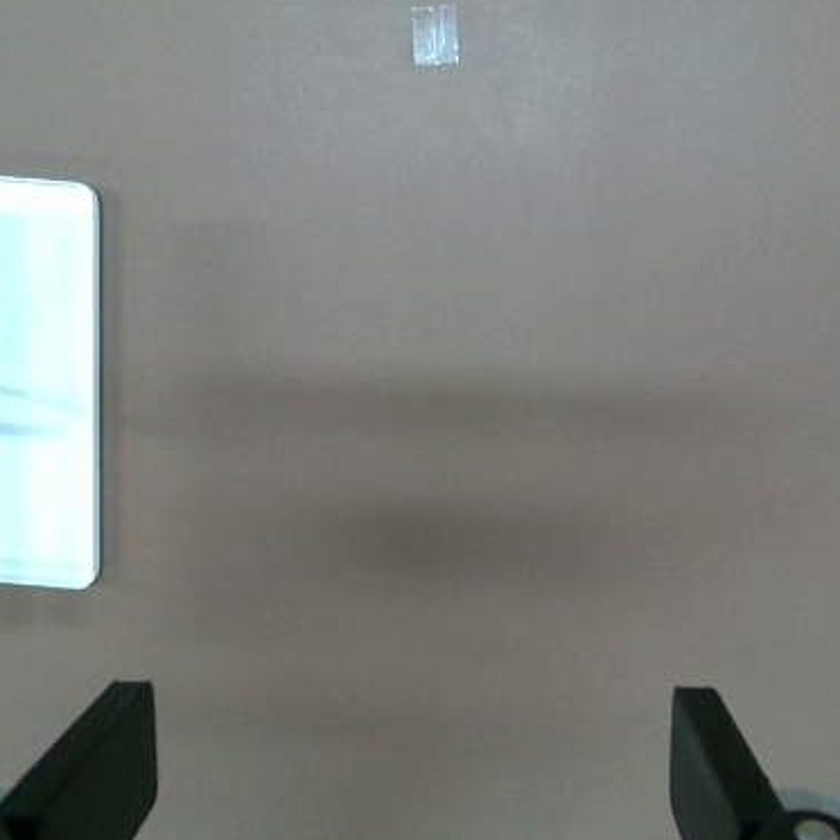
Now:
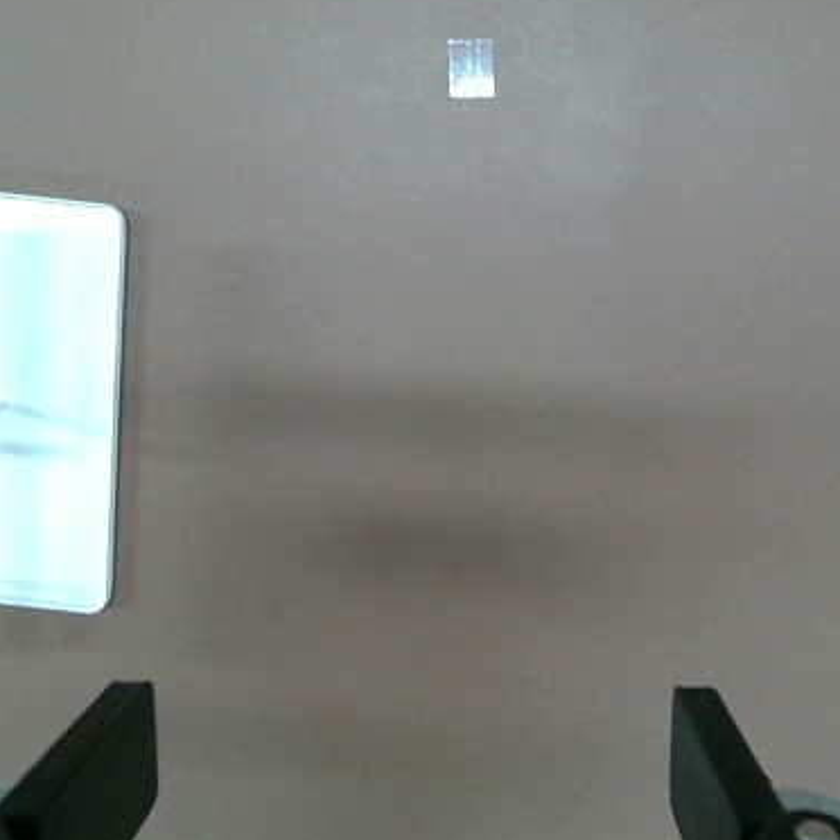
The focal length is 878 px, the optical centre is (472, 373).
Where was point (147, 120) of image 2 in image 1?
[116, 97]
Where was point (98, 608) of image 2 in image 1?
[86, 584]
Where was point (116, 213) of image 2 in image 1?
[87, 191]
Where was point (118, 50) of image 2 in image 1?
[84, 28]
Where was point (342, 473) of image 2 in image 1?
[321, 443]
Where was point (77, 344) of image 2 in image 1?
[55, 322]
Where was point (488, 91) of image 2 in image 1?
[453, 57]
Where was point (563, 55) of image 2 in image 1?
[527, 19]
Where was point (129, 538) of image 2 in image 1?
[114, 514]
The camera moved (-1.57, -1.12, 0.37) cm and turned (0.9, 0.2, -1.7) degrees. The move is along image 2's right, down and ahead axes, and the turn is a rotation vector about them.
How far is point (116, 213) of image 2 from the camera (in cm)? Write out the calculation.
Match in image 1: (87, 191)
Lens distortion: small
With the camera's turn undone = (87, 191) rotated by (-0.9, -0.2, 1.7) degrees = (90, 194)
Shift in x = 90 - 116 = -26 px
Pixels from centre = 90 - 472 = -382 px
Depth = (focal length * move right - pixels from centre * move ahead) / shift = (878 * (-1.57) - (-382) * 0.37) / (-26) = (-1378.46 - (-141.34)) / (-26) = -1237.12 / (-26) = 47.6 cm
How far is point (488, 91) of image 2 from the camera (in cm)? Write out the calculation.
Match in image 1: (453, 57)
Lens distortion: small
With the camera's turn undone = (453, 57) rotated by (-0.9, -0.2, 1.7) degrees = (459, 72)
Shift in x = 459 - 488 = -29 px
Pixels from centre = 459 - 472 = -13 px
Depth = (focal length * move right - pixels from centre * move ahead) / shift = (878 * (-1.57) - (-13) * 0.37) / (-29) = (-1378.46 - (-4.81)) / (-29) = -1373.65 / (-29) = 47.4 cm
